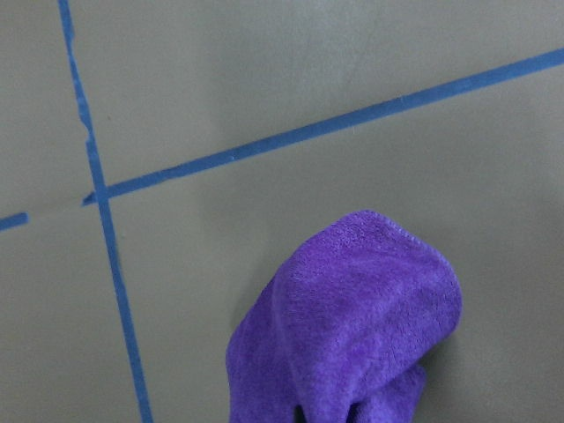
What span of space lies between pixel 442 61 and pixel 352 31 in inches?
2.59

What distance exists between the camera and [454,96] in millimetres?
275

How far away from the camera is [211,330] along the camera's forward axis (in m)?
0.304

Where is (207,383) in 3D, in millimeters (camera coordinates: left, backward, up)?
(56, -304, -129)

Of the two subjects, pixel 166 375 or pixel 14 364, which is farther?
pixel 14 364

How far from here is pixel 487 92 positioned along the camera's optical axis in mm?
270

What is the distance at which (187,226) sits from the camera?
31.1cm

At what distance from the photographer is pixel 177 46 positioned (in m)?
0.318

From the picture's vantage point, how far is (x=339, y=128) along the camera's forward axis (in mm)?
290

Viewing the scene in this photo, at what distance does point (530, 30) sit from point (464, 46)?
4.1cm

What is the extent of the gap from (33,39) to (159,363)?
0.954 feet

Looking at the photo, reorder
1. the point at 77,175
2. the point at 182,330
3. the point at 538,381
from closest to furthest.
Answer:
the point at 538,381 < the point at 182,330 < the point at 77,175

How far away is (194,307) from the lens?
1.010 ft

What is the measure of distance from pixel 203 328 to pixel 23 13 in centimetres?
30.9

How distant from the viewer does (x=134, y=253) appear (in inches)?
12.58

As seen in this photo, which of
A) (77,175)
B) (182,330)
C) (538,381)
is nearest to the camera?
(538,381)

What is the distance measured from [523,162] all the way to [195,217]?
0.230m

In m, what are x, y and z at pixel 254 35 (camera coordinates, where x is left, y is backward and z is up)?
(0.022, -0.305, 0.131)

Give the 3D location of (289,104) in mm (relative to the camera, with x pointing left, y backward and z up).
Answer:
(-5, -298, 77)

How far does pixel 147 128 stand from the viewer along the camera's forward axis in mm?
321

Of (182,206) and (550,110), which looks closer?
(550,110)

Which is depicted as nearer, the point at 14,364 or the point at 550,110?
the point at 550,110

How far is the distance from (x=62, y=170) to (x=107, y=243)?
74 millimetres
